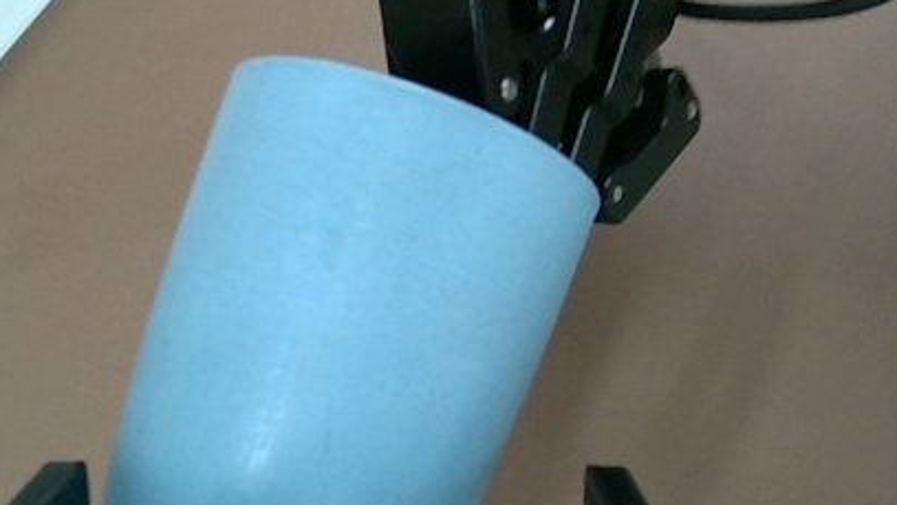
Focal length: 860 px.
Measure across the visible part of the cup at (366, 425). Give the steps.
Real span ≈ 6.8 cm
Opposite edges: (141, 343), (493, 471)
Span in the image = √((493 - 141)² + (471 - 343)²) = 375 px
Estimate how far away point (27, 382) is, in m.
0.523
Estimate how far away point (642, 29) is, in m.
0.222
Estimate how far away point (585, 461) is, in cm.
48.4
